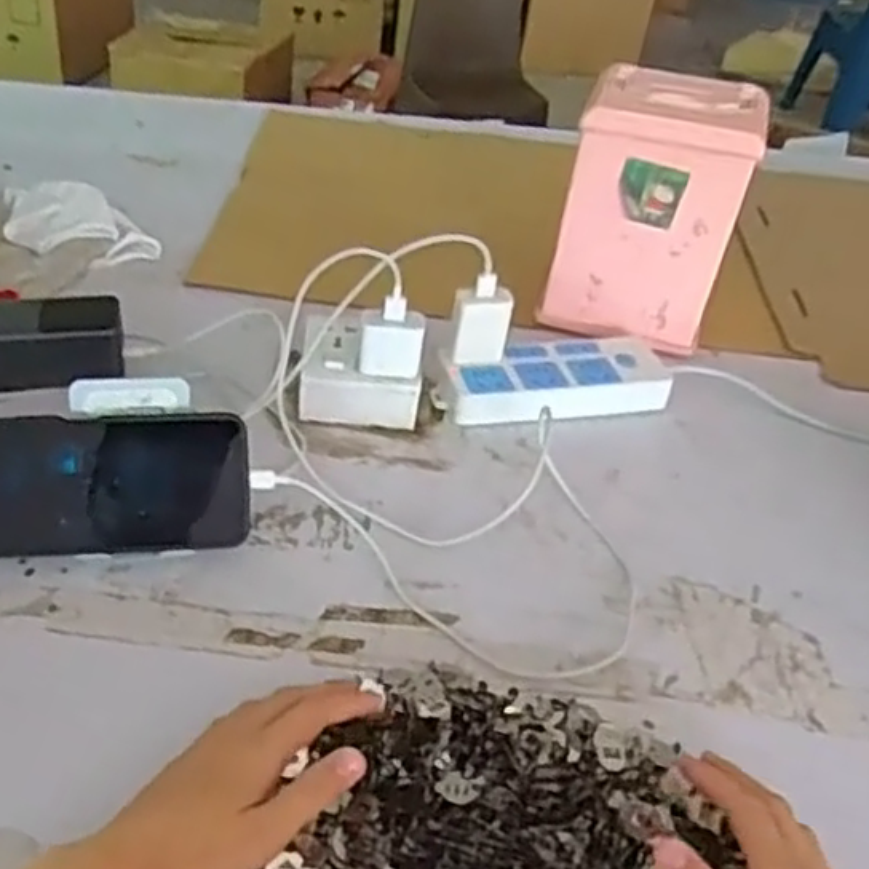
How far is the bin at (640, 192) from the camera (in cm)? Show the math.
Edge pixels: (688, 74), (631, 337)
Real size ≈ 21.5 cm
Apparent size = √((688 - 631)² + (337 - 74)²) = 269 px
Focal length ≈ 990 px
Distance from the camera = focal length × real size / apparent size = 990 × 21.5 / 269 = 79.1 cm
